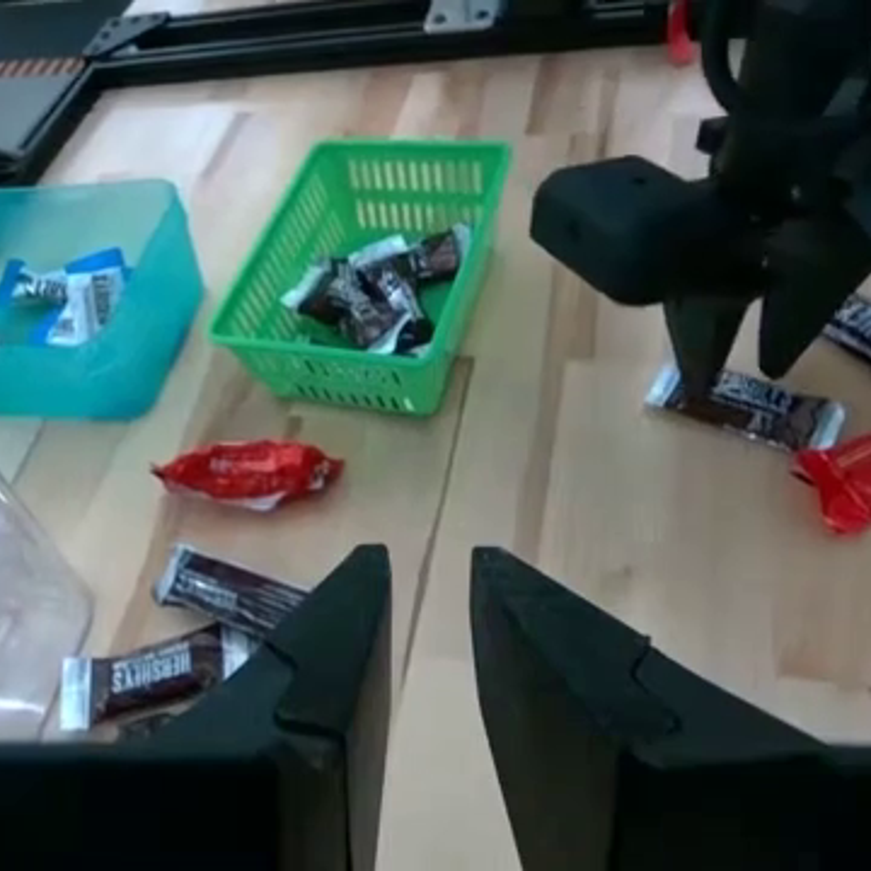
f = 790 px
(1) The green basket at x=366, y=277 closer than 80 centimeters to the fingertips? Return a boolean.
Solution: True
